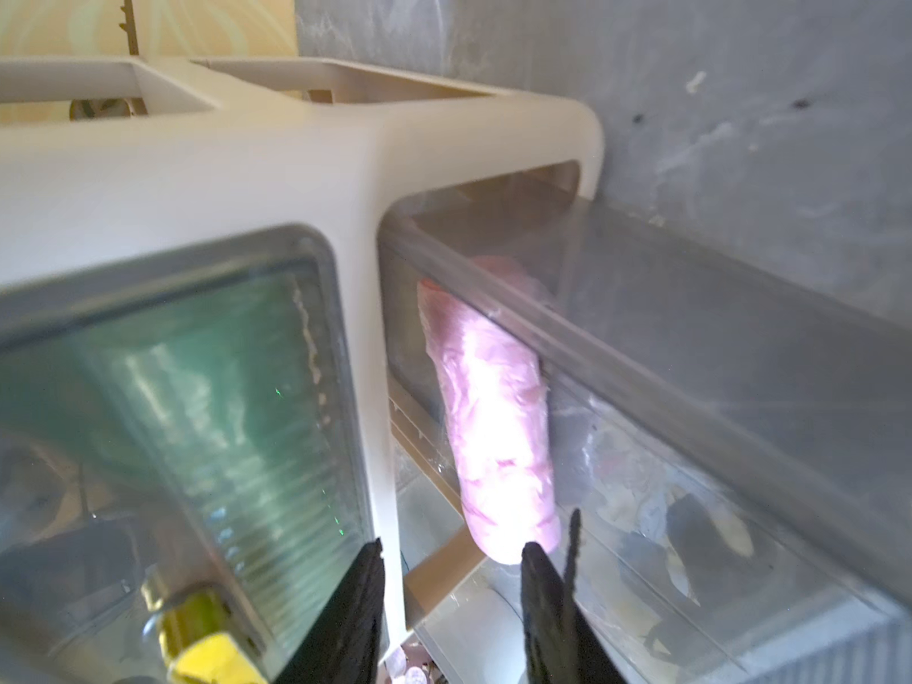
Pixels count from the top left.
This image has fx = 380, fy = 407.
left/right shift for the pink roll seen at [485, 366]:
right 1.2 centimeters
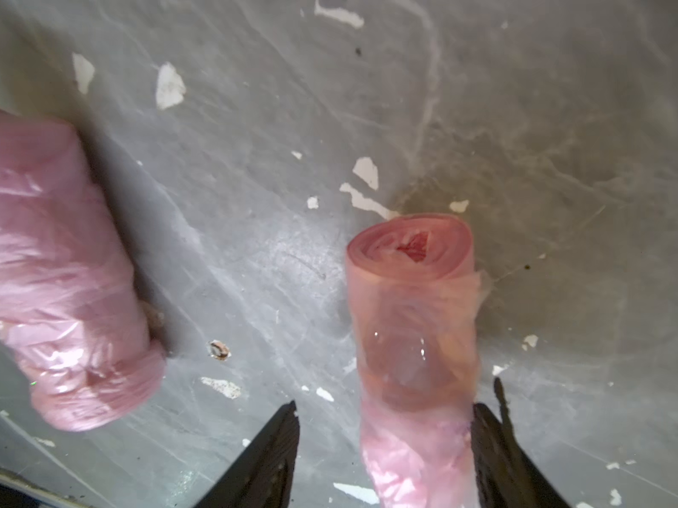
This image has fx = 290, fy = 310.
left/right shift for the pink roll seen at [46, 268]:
left 10.2 centimeters
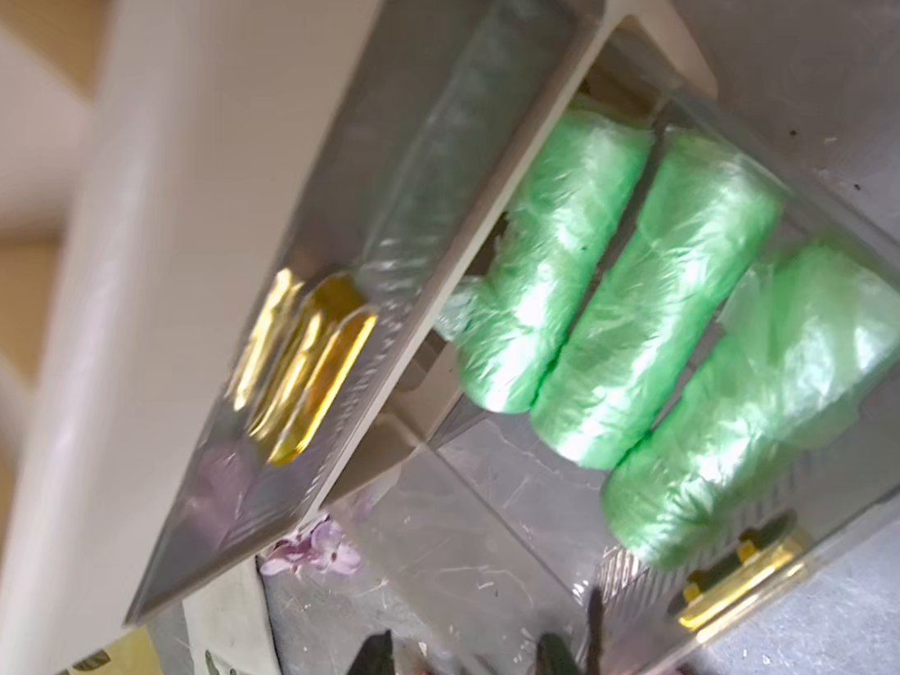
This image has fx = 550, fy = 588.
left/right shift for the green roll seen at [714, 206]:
right 7.3 centimeters
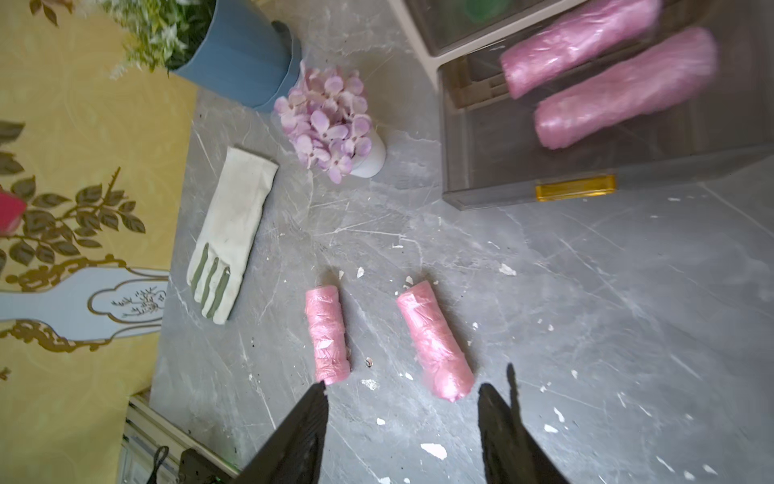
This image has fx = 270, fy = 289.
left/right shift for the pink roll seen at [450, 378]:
right 4.7 centimeters
